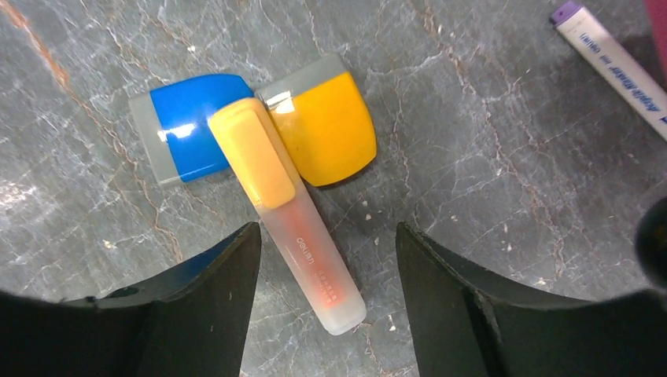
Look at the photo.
Sorting detections by x descending, would the blue eraser at x=182, y=129 come before or after an object sitting exactly at the image centre? after
Viewed in portrait after an anticlockwise quarter-turn, does the blue eraser at x=182, y=129 lie toward the top or bottom? bottom
